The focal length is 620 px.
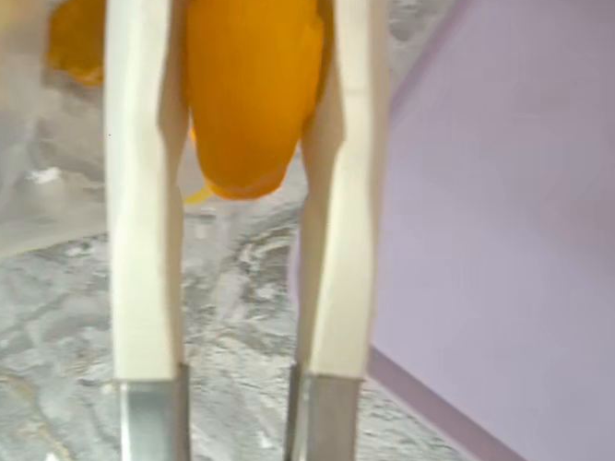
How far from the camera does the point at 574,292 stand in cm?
25.0

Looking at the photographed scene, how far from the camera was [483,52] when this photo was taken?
272mm

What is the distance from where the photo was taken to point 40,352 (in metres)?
0.283

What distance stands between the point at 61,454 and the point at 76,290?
7.2 centimetres

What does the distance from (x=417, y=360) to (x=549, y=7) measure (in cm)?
14.2

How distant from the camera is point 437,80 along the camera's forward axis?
10.75 inches

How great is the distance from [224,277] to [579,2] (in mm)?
177

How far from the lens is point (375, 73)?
3.26 inches

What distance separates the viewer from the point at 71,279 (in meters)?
0.286

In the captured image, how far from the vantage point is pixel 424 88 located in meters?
0.274

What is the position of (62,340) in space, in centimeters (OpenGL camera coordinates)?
(-11.9, -4.9, -28.2)

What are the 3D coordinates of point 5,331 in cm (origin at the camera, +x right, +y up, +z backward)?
(-15.1, -4.6, -28.8)

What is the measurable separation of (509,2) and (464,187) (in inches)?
2.87

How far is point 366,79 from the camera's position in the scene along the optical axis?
8.2cm

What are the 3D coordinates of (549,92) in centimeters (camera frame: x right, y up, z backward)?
(9.3, 4.9, -26.5)

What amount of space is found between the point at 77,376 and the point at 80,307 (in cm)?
3.1

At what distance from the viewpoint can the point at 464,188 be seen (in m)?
0.263

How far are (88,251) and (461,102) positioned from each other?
0.178 metres
